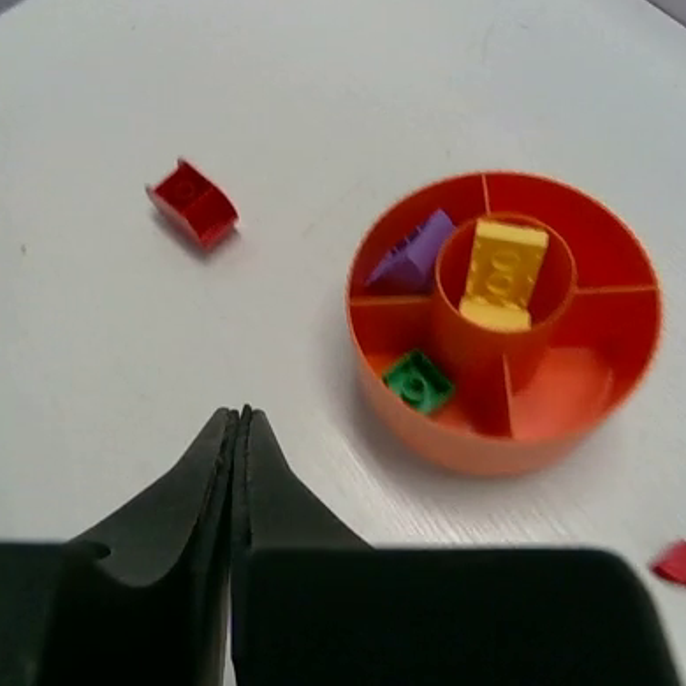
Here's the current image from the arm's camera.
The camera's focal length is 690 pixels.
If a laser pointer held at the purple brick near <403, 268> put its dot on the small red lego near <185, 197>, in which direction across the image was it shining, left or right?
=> left
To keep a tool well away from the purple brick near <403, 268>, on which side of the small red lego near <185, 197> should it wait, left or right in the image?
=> left
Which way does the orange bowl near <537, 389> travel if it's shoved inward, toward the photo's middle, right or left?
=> left
